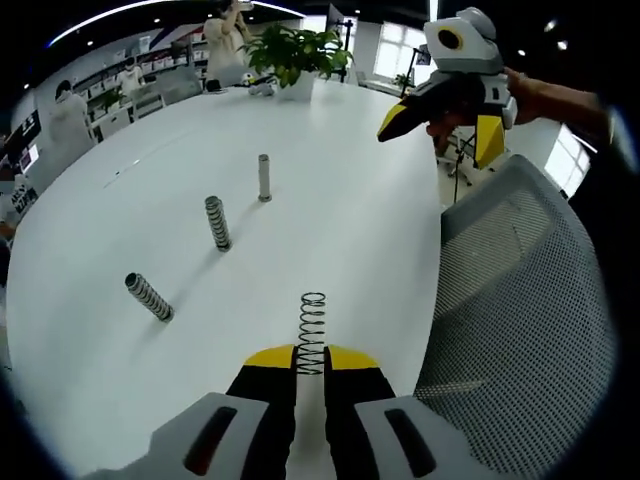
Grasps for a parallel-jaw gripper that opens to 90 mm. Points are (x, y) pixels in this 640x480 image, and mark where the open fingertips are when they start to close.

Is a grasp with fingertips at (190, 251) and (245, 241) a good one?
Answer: No

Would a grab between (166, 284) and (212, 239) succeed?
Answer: No

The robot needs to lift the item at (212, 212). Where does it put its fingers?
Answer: [[200, 232], [237, 219]]

